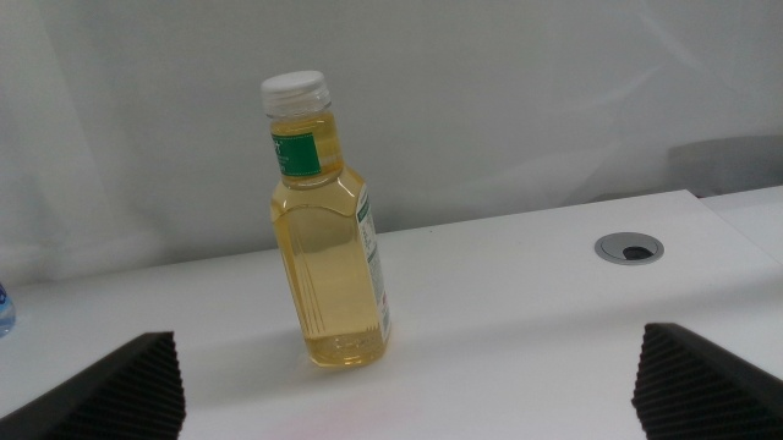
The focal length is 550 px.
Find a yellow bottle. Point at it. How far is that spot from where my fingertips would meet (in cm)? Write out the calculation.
Where the fingertips would meet: at (417, 372), depth ≈ 11.9 cm
Yellow bottle: at (327, 275), depth ≈ 35.6 cm
Ahead = object depth - fingertip depth = 35.6 - 11.9 = 23.7 cm
Right of the fingertips ≈ -4.4 cm
Down from the fingertips ≈ 0.2 cm
Straight-line distance = sqrt(ahead^2 + right^2 + down^2) = sqrt(23.7^2 + (-4.4)^2 + 0.2^2) = 24.1 cm
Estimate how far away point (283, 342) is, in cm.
43.6
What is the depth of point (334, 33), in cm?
51.2
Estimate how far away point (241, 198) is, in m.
0.578
